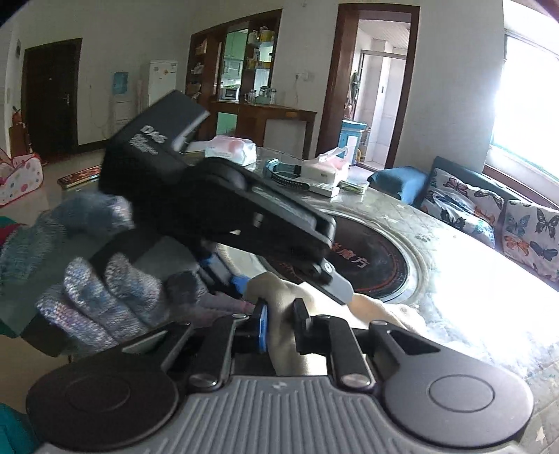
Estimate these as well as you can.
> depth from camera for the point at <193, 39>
Around 3.60 meters
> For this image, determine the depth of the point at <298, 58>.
Around 2.39 meters
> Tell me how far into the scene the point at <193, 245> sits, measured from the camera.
Around 0.16 meters
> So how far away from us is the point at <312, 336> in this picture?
Around 0.10 meters
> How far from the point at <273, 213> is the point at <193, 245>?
Around 0.07 meters
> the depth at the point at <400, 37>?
Around 2.80 meters
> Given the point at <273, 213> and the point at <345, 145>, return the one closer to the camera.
The point at <273, 213>
